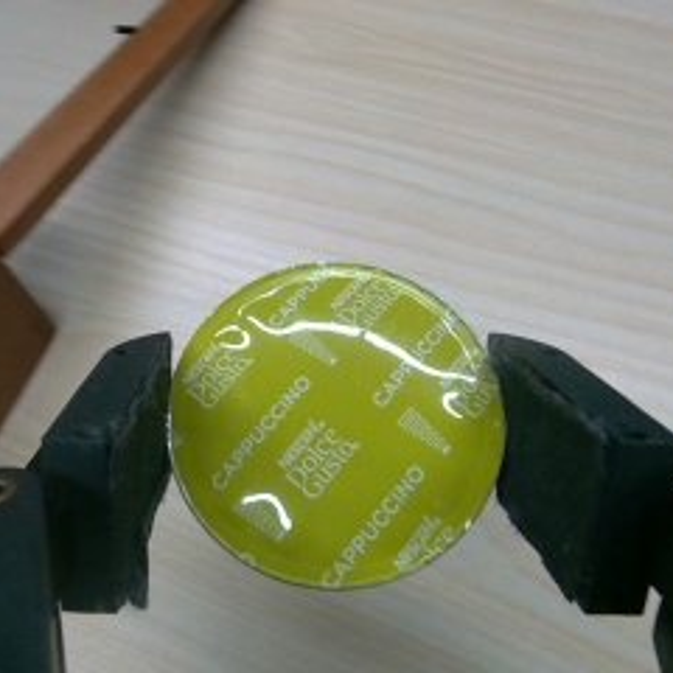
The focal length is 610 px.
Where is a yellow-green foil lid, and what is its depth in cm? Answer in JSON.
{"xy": [337, 427], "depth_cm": 8.0}
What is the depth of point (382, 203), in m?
0.221
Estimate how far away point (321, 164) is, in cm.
23.0
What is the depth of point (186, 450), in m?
0.085
